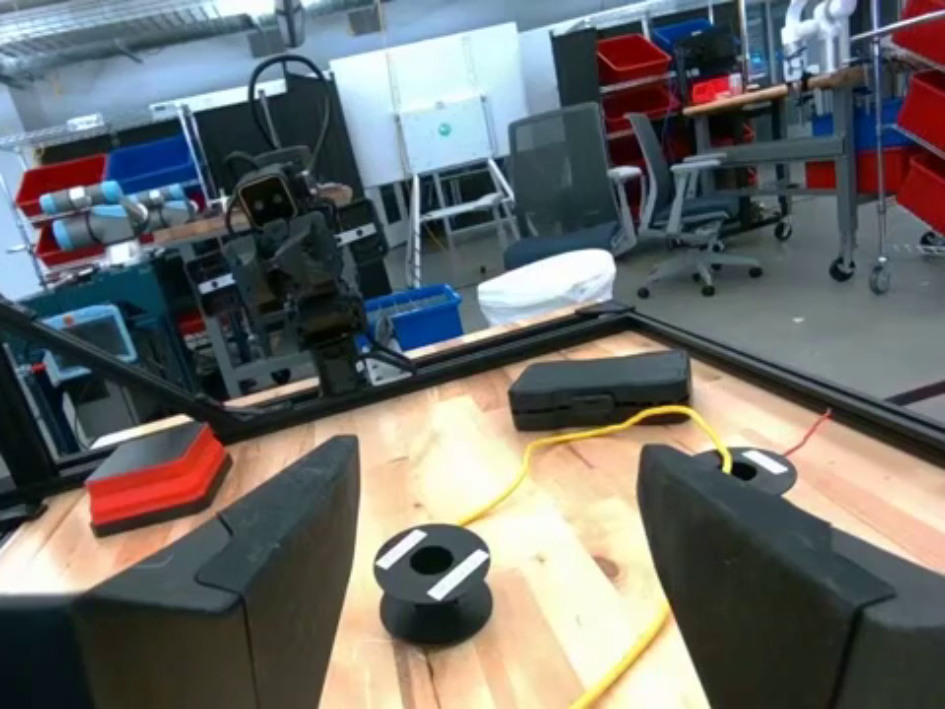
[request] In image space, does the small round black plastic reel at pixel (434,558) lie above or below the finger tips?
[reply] The small round black plastic reel at pixel (434,558) appears below the finger tips in the 2D image.
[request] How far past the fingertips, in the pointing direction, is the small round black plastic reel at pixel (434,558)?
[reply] The small round black plastic reel at pixel (434,558) lies ahead of the gripper tips, along the gripper axis, by 0.217 m.
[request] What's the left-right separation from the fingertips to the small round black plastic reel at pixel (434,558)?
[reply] Centering the tool tip on the small round black plastic reel at pixel (434,558) calls for a sideways translation of 0.018 m to the left.
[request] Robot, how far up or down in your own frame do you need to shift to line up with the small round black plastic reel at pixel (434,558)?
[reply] For the arm to point straight at the small round black plastic reel at pixel (434,558), its up/down shift in the gripper's own frame is 0.189 m down.
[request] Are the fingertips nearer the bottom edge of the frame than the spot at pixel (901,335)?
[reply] Yes.
